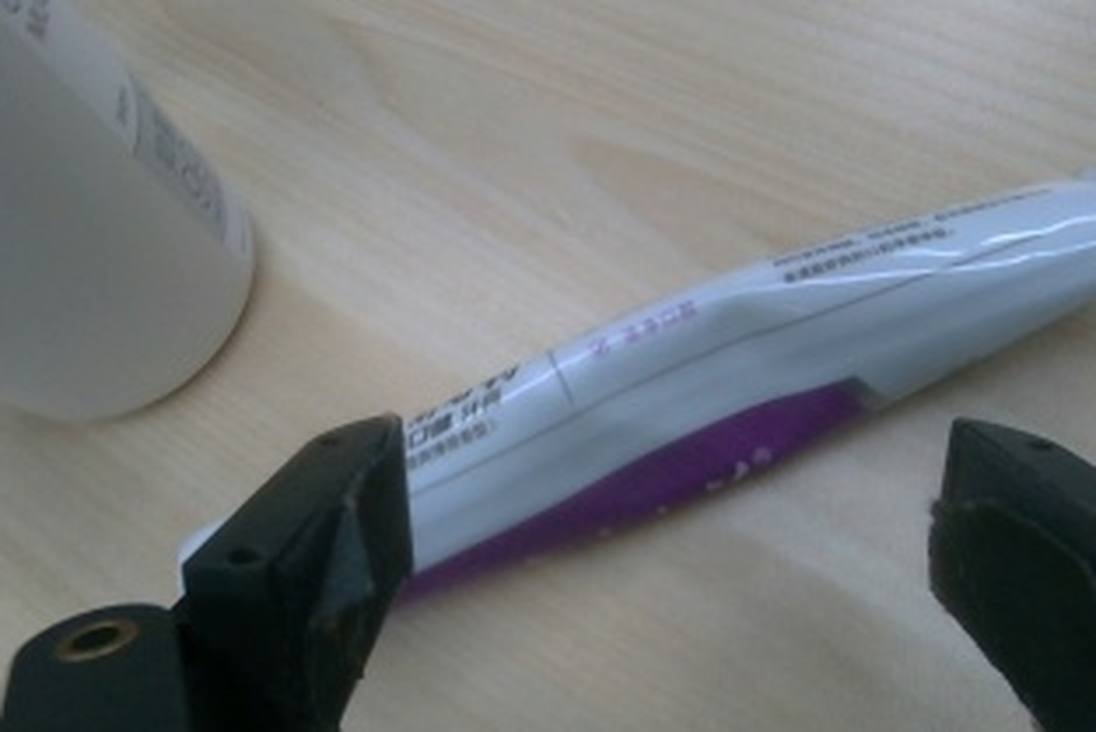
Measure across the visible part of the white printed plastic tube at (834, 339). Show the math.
Physical size ≈ 3.2 cm
Opposite edges: (799, 255), (863, 410)
Size in pixels = √((863 - 799)² + (410 - 255)²) = 168 px
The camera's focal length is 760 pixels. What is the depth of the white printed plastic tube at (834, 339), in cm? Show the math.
Distance from the camera = focal length × physical size / size in pixels = 760 × 3.2 / 168 = 14.5 cm
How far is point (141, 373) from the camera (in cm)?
16.3
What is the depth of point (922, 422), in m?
0.153
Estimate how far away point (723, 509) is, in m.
0.153
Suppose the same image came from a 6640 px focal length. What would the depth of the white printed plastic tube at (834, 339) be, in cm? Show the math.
Distance from the camera = focal length × physical size / size in pixels = 6640 × 3.2 / 168 = 126.5 cm
